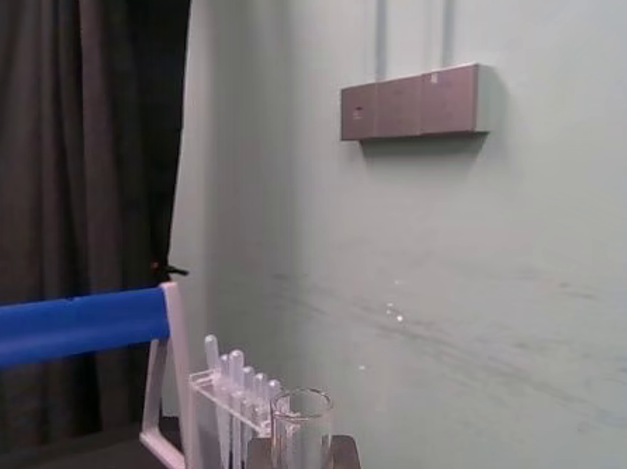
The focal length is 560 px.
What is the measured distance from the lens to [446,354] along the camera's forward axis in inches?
34.31

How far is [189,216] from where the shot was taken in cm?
158.2

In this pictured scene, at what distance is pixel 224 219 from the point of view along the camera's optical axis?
141.3 cm

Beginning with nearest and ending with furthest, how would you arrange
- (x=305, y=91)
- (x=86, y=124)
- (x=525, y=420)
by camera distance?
1. (x=525, y=420)
2. (x=86, y=124)
3. (x=305, y=91)

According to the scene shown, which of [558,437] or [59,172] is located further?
[59,172]

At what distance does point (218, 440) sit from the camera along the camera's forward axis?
2.303ft

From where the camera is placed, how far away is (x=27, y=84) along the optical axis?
3.793 feet

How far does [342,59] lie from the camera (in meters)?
1.03

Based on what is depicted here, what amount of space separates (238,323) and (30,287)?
0.50 meters

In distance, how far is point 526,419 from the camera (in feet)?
2.51

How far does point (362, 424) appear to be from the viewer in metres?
1.03

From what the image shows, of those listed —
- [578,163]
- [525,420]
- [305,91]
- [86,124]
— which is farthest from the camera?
[305,91]

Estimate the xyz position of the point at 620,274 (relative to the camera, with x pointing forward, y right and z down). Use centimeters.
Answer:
(66.7, 35.4, 4.7)

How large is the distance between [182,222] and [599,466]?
1230 mm

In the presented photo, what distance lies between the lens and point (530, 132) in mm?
747

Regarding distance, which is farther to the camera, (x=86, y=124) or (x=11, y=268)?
(x=11, y=268)

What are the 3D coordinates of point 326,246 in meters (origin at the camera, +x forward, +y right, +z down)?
(1.092, 0.024, 0.024)

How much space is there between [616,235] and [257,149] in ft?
2.61

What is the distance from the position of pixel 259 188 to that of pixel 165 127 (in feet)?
0.90

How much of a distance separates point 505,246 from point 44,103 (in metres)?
0.93

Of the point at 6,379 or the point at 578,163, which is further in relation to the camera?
the point at 6,379

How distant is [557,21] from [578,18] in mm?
26

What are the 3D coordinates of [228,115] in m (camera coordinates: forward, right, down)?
(1.370, -0.212, -0.293)
